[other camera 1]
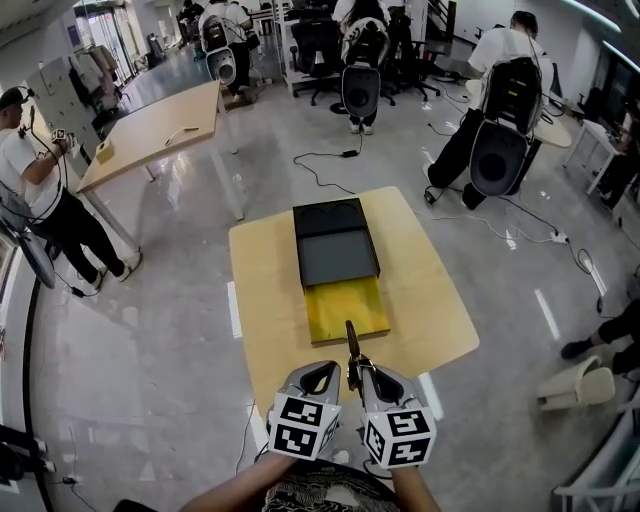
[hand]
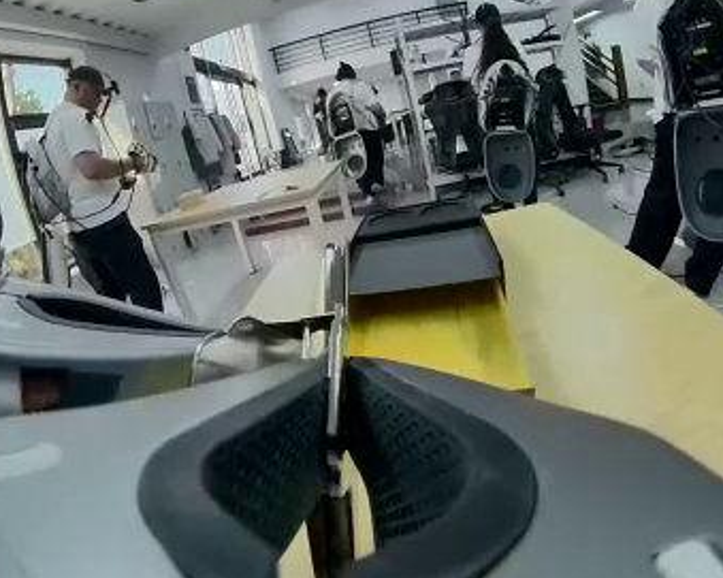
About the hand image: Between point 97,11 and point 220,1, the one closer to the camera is point 97,11.
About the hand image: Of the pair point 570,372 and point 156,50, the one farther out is point 156,50.
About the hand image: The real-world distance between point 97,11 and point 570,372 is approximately 12.8 m.
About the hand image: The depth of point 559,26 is 7.6 m.
